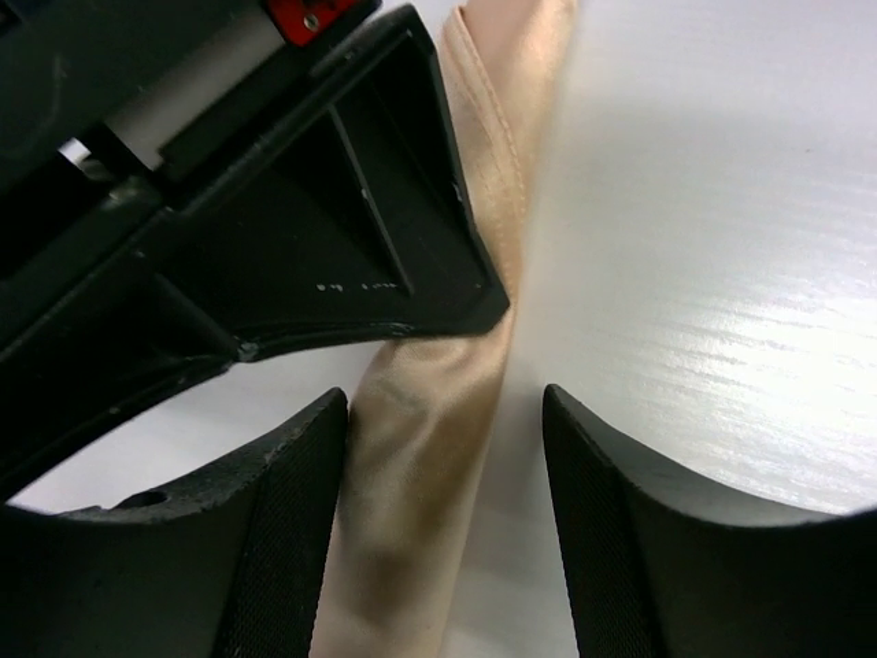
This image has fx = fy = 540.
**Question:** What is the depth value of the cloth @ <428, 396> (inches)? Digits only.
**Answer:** 5.7

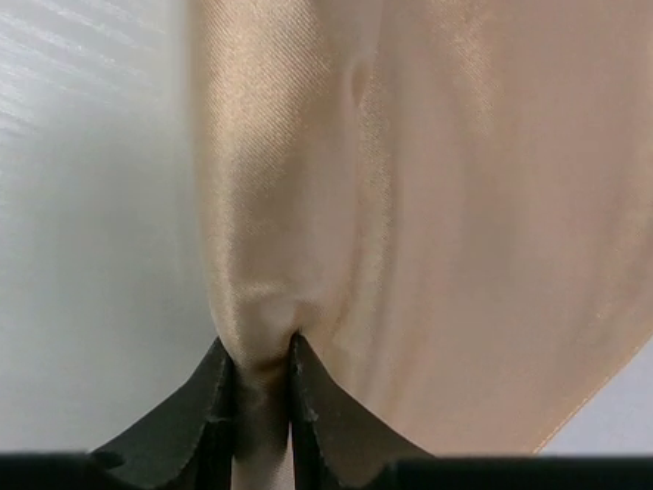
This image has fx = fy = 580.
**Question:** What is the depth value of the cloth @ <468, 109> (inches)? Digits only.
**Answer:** 5.8

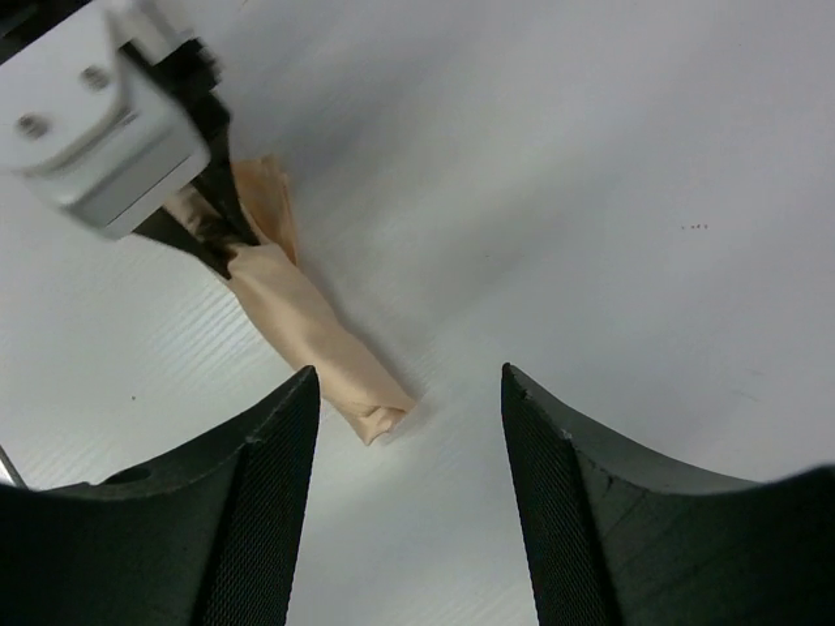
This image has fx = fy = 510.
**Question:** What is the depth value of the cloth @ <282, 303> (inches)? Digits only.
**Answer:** 11.4

